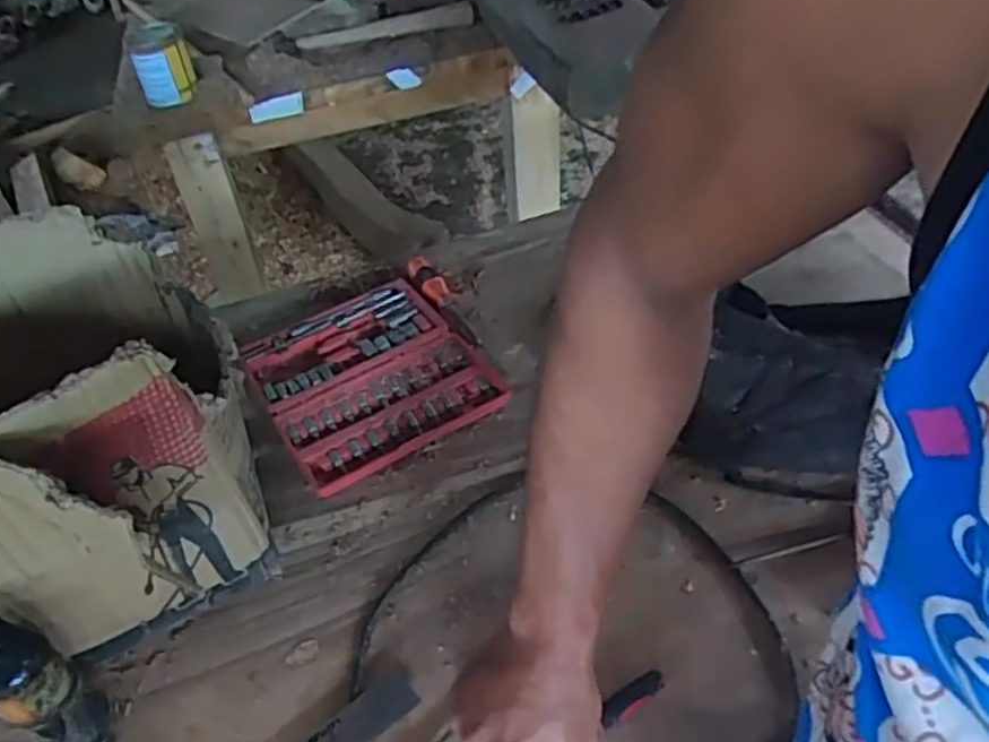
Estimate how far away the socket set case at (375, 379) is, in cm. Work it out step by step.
Edges: (275, 430), (469, 330)
Real size ≈ 24.7 cm
Size in the image = √((469 - 275)² + (430 - 330)²) = 218 px
Focal length ≈ 780 px
Depth = focal length · real size / size in the image = 780 · 24.7 / 218 = 88.4 cm
